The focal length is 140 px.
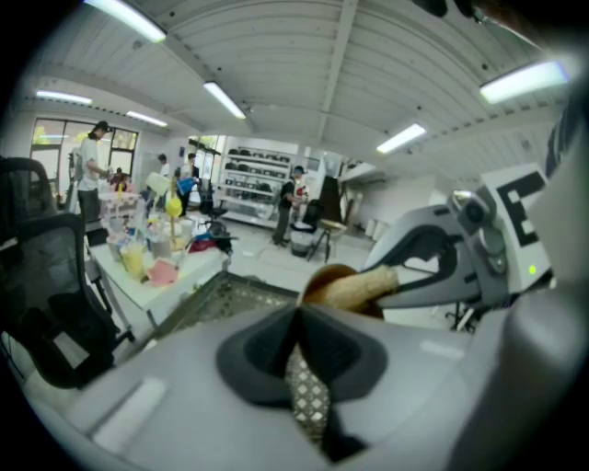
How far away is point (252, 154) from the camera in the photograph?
11.109 ft

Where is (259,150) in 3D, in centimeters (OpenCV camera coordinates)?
(-100.9, -230.6, 334.9)

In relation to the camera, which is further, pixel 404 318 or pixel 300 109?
pixel 300 109

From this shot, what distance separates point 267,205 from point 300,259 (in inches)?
70.02

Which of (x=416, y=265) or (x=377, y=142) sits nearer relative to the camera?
(x=377, y=142)

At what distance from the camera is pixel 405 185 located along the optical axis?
11.498ft

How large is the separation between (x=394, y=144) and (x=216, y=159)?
4967 mm

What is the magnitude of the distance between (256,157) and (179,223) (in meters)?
3.33

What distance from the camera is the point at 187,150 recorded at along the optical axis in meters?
4.04

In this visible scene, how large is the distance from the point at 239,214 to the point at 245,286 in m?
3.44

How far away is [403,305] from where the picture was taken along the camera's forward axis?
8.9 cm

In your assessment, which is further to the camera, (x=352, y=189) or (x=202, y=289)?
(x=352, y=189)

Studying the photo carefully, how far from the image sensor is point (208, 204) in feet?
8.85

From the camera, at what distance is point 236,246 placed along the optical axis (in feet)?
7.75

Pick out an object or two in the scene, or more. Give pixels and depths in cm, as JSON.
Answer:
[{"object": "bowl", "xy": [320, 276], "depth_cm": 14.1}]

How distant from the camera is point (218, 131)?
133.51 inches

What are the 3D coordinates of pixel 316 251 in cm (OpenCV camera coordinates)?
(43.3, 35.9, 298.9)

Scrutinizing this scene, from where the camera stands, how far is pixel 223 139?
12.749 feet
